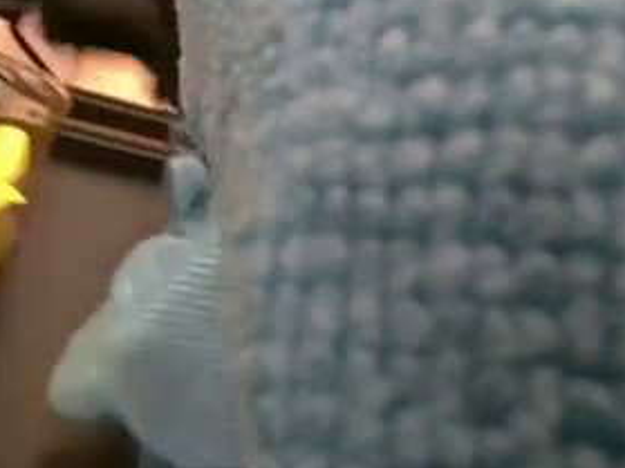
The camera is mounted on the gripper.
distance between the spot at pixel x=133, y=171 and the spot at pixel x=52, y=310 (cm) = 16.5
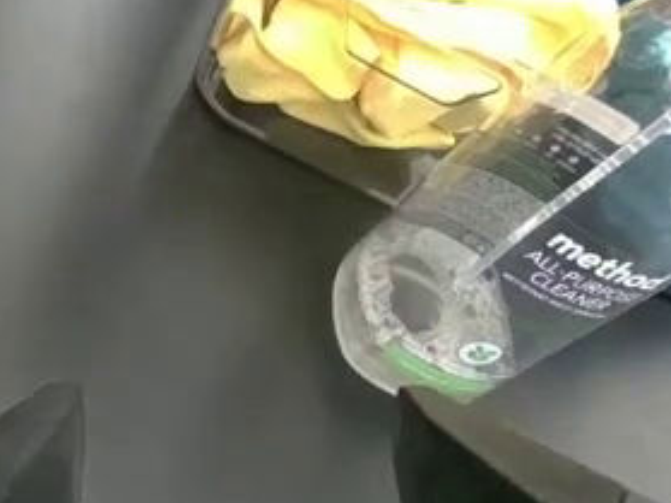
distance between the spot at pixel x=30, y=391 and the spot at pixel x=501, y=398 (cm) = 22.7
